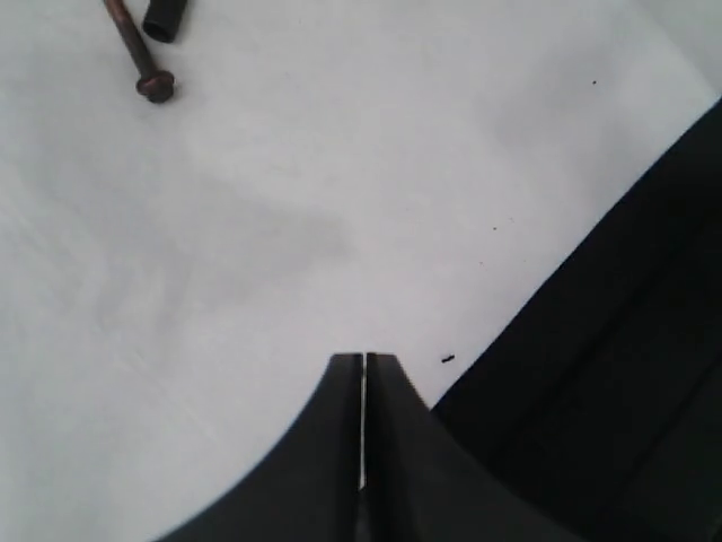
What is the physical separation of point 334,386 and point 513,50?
0.323m

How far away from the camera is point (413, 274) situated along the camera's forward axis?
0.324 meters

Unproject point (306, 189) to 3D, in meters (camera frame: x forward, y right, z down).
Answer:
(0.316, -0.032, -0.033)

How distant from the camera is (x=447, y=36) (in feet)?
1.160

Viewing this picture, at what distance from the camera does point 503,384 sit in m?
0.324

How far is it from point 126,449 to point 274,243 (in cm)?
12.5

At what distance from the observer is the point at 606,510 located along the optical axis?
323 mm

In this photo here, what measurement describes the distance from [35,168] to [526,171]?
0.910ft

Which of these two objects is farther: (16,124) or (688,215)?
(688,215)

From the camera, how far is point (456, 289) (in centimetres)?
32.8

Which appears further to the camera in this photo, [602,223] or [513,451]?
[602,223]

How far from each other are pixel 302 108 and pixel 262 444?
186 mm

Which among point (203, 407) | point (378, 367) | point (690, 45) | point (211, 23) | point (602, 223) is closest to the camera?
point (378, 367)

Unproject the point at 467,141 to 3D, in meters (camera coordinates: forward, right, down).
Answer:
(0.346, 0.066, -0.065)

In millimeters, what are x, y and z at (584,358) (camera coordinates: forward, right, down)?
(339, 135, 68)

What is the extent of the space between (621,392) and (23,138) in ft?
1.188

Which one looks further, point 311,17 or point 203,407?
point 311,17

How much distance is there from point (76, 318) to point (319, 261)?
125 millimetres

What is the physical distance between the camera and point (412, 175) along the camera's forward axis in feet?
1.094

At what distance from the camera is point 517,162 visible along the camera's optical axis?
1.157 feet

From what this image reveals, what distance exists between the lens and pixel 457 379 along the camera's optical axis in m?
0.319

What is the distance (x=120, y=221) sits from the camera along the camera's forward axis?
11.39 inches

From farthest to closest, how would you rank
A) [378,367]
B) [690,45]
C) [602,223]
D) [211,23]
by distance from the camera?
[690,45] > [602,223] > [211,23] > [378,367]
